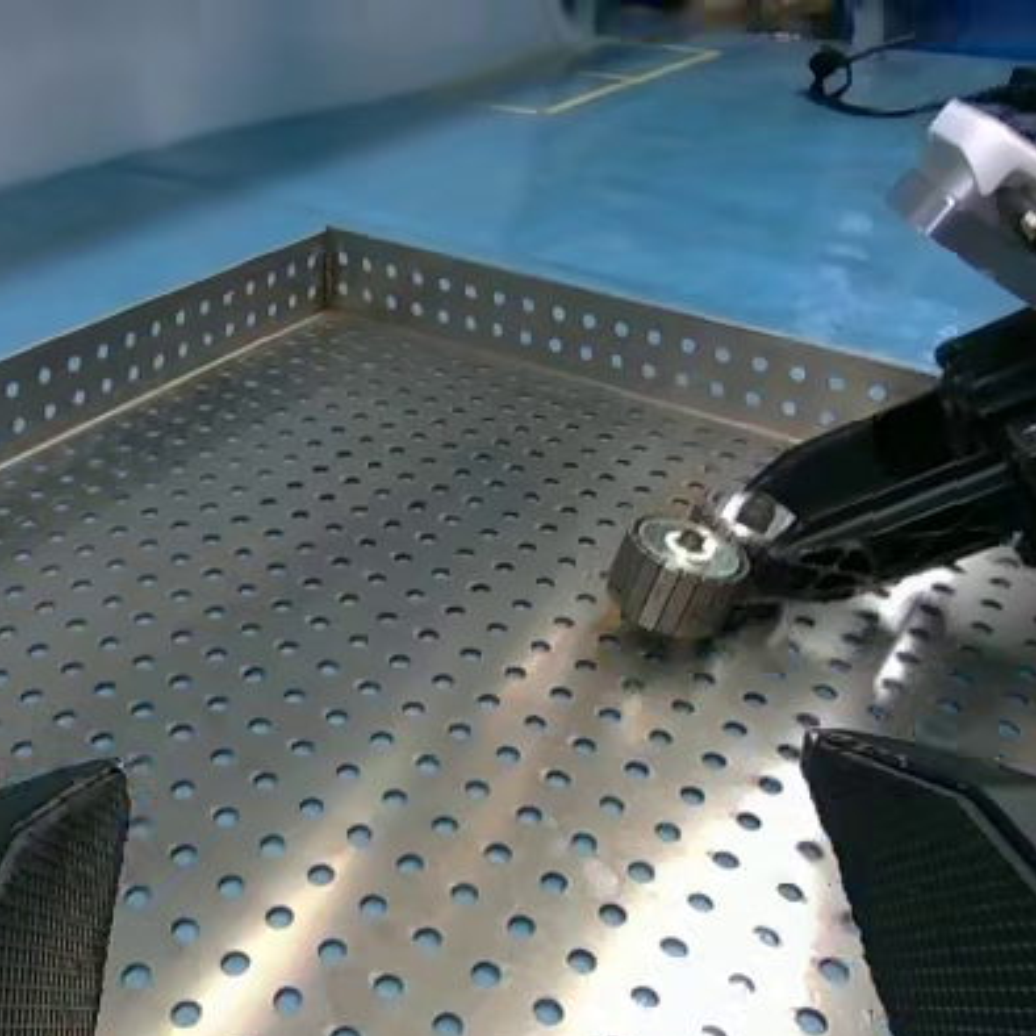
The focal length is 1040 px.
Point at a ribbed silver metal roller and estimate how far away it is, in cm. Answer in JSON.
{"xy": [674, 577], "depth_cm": 29.4}
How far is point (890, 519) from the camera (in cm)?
28.8
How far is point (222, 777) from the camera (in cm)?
27.0
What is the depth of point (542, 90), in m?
1.001
